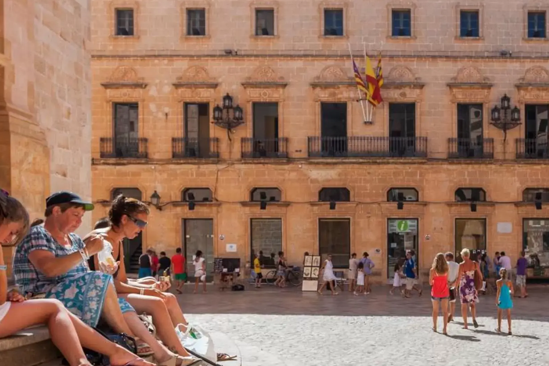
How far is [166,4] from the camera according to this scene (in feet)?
87.7

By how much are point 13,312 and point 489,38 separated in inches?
1005

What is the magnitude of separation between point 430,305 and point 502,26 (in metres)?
13.8

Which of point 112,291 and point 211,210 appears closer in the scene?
point 112,291

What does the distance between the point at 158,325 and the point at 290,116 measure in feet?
70.4

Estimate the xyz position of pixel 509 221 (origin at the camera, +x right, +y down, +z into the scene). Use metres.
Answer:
(9.40, 1.54, 25.31)

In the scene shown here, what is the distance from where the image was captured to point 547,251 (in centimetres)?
2548

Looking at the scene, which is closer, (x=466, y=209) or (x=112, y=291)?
(x=112, y=291)

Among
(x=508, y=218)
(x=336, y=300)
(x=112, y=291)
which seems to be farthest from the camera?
(x=508, y=218)

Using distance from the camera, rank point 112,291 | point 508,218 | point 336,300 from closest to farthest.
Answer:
point 112,291 < point 336,300 < point 508,218

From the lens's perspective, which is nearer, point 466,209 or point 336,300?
point 336,300

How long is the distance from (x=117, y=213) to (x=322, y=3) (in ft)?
73.5

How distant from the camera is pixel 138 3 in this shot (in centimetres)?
2683

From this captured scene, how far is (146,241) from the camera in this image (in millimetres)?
26031

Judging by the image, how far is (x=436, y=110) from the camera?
26.0 meters

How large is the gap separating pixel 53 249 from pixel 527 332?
9887 mm

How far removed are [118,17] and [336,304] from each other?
15768mm

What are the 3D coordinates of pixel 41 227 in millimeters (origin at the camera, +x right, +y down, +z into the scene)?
(-1674, 328, 4783)

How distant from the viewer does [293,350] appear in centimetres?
993

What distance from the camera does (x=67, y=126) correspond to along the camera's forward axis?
10510 millimetres

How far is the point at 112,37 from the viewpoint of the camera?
26.8m

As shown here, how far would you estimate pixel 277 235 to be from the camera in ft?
85.1

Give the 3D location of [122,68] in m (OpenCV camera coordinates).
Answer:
(-6.05, -4.56, 26.75)
